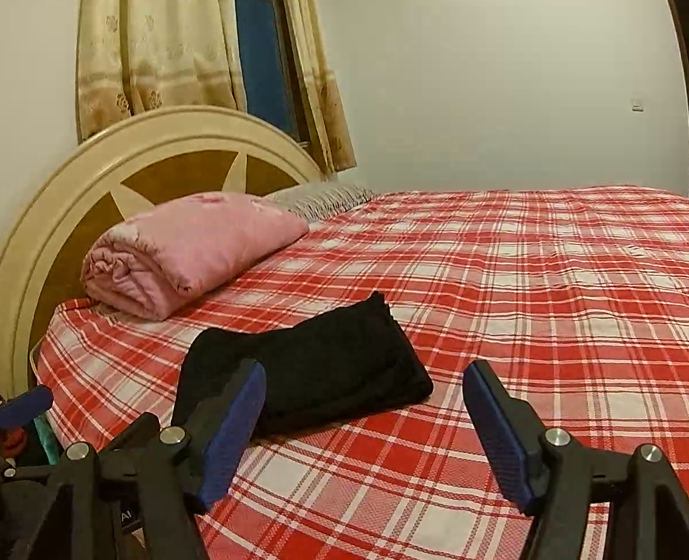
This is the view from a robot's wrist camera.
Question: Please report the distance between the lens and the spot at pixel (83, 313).
Answer: That's 0.730 m.

Question: Estimate the true distance between the spot at pixel (83, 313) and the spot at pixel (622, 363).
Answer: roughly 1.097 m

Question: Could you work out the distance between the spot at pixel (213, 306) and the spot at pixel (423, 235)?
Answer: ~0.560 m

Question: Checking: how far is the spot at pixel (384, 421) from the spot at pixel (310, 375)?
Answer: Around 0.102 m.

Question: Compute the depth of the spot at pixel (384, 421) in camera coordinates.
Answer: 0.349 m or so.

Question: The spot at pixel (209, 282) nearer to the lens than the spot at pixel (622, 363)? Return a boolean.
Answer: false

